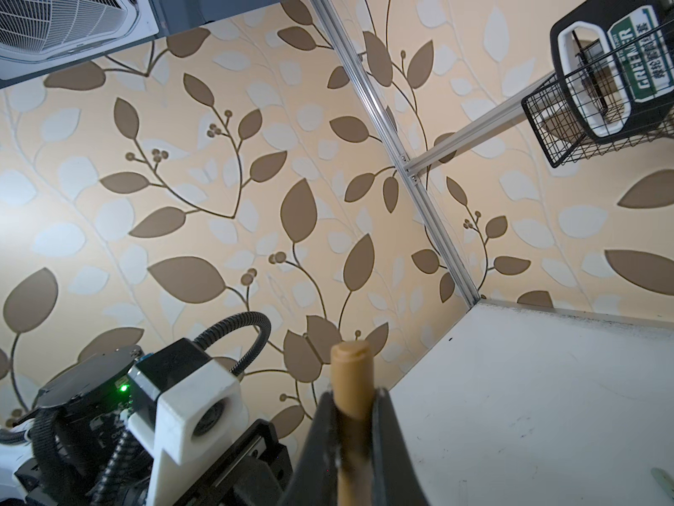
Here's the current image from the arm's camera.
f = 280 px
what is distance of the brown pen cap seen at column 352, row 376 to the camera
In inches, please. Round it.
Approximately 3 inches.
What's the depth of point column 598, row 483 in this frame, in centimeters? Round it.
33 centimeters from the camera.
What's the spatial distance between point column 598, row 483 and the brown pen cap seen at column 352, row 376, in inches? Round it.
The distance is about 18 inches.
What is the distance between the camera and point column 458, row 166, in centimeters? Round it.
69 centimeters or so.
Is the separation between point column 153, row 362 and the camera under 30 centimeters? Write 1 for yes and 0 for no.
1
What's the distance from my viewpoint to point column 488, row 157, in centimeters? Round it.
Close to 60 centimeters.
